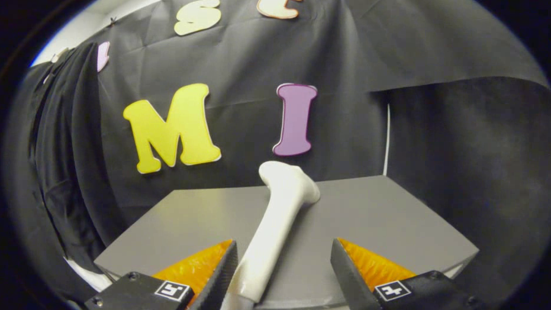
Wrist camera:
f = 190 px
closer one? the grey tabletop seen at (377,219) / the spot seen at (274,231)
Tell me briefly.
The spot seen at (274,231) sits closer.
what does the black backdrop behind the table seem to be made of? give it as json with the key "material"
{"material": "fabric"}
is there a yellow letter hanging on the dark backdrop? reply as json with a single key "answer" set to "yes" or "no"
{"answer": "yes"}
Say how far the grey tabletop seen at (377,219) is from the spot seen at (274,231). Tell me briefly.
Around 0.145m.
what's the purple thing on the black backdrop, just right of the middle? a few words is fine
a letter i
